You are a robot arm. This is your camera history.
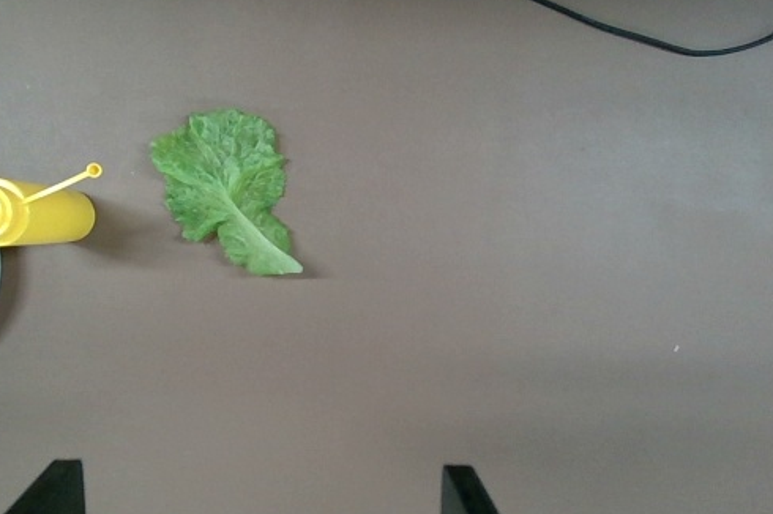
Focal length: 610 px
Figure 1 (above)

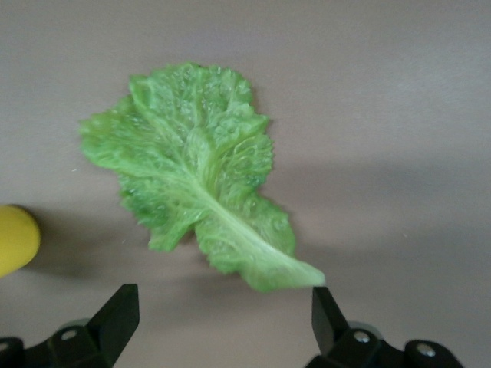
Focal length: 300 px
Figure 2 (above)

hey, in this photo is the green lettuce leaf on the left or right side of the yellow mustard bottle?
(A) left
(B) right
B
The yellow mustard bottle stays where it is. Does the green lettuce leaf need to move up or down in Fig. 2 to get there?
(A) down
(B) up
A
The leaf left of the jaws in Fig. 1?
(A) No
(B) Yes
B
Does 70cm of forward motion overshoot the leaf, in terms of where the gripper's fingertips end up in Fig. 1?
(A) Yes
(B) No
A
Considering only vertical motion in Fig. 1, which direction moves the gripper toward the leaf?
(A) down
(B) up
B
